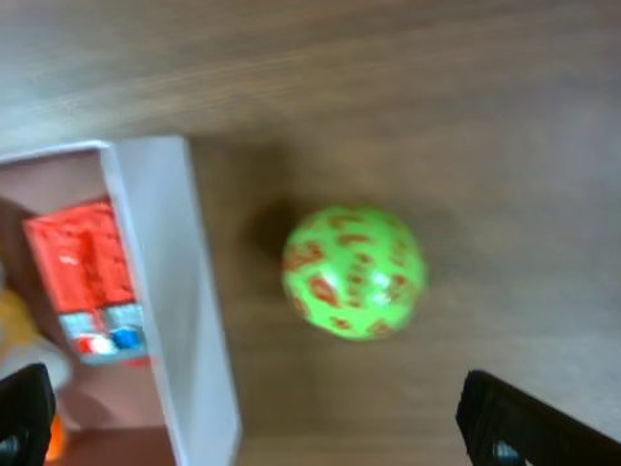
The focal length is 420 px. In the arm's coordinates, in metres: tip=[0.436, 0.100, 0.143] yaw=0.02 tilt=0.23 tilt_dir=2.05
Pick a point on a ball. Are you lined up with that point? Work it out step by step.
Ball: at (353, 264)
Where the gripper would land: (286, 258)
Offset right in the picture ≈ 0.029 m
Offset up in the picture ≈ 0.002 m
Picture right, in the arm's axes = (cos(yaw), sin(yaw)) = (cos(0.02), sin(0.02)) = (1.000, 0.020)
Picture up, in the arm's axes = (-sin(yaw), cos(yaw)) = (-0.020, 1.000)
Move = offset right × picture right + offset up × picture up = 0.029 × (1.000, 0.020) + 0.002 × (-0.020, 1.000) = (0.029, 0.003) m
Goal = tip + move = (0.436, 0.100) + (0.029, 0.003) = (0.465, 0.103) m
Distance to move = √(0.029² + 0.003²) = 0.029 m
Lined up (within 0.02 m)? 0.029 ≥ 0.02, so no
